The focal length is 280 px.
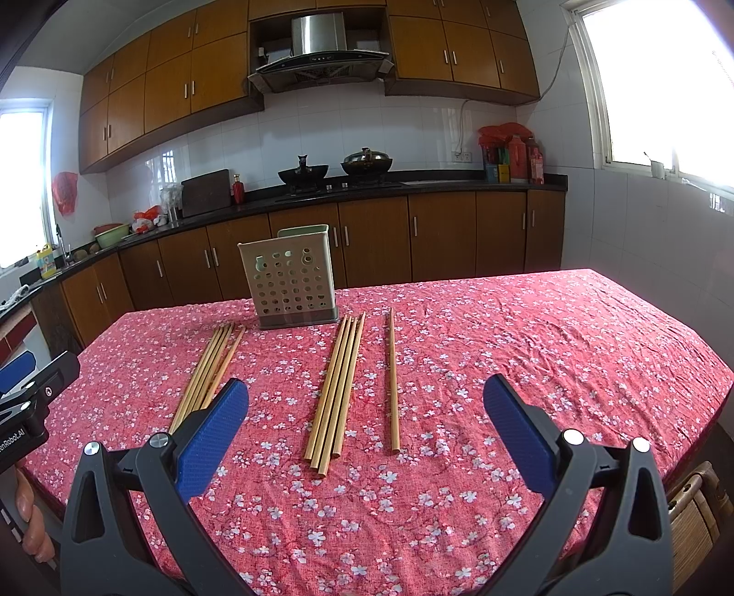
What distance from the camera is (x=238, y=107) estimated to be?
1.45 meters

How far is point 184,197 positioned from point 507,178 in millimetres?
2428

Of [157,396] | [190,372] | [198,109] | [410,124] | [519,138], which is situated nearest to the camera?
[157,396]

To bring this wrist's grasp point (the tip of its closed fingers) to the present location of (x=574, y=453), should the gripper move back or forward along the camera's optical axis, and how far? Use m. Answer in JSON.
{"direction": "back", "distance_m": 0.078}

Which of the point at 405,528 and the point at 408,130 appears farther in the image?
the point at 408,130

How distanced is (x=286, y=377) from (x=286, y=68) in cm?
172.5

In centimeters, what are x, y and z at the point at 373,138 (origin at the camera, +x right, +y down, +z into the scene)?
(5.1, -115.6, 182.7)

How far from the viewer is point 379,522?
6.20 inches

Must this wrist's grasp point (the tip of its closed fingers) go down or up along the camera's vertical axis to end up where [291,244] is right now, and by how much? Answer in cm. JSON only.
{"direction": "up", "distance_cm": 11.2}

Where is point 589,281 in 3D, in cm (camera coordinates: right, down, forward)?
(51.4, -3.8, 50.6)

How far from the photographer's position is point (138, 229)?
5.351 ft

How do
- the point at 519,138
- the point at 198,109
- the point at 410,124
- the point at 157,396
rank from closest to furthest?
1. the point at 157,396
2. the point at 198,109
3. the point at 519,138
4. the point at 410,124

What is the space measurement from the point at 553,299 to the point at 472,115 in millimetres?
2042

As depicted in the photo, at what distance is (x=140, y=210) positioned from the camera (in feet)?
5.80

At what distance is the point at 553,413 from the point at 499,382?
20.2 cm

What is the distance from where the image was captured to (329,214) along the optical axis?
4.809 feet

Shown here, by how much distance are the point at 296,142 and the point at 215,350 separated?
6.097 feet

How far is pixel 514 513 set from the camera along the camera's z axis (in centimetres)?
14.3

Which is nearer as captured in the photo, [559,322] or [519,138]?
[559,322]

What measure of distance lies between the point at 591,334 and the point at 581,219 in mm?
1676

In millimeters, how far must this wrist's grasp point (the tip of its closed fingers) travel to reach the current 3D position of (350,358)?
224

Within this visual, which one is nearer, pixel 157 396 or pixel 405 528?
pixel 405 528

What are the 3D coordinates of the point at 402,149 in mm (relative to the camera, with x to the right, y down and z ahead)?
(261, -1097, 1876)

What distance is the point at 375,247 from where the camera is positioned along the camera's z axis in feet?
5.14

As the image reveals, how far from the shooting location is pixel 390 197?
146.6 centimetres

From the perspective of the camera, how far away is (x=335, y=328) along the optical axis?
42.9 centimetres

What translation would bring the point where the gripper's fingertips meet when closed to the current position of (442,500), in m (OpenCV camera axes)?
(0.057, 0.117, 0.040)
